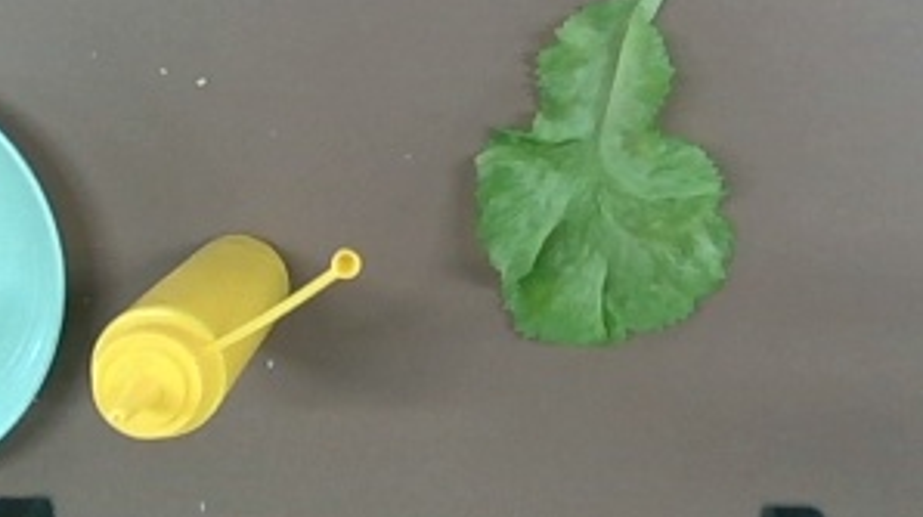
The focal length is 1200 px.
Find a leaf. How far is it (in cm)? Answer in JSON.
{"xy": [602, 224], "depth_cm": 53.4}
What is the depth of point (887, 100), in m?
0.544
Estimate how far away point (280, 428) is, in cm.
55.8
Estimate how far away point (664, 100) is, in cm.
52.7
